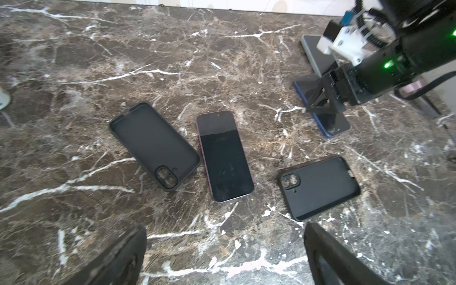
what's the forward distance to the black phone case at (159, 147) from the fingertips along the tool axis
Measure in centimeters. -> It's 17.0 cm.
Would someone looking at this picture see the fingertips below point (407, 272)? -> No.
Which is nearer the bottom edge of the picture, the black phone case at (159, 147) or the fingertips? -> The fingertips are closer to the bottom edge than the black phone case at (159, 147).
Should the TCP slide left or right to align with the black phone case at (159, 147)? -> Left, I think.
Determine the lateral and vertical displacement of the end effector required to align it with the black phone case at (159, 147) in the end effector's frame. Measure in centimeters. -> Shift 10.6 cm left and 3.7 cm down.
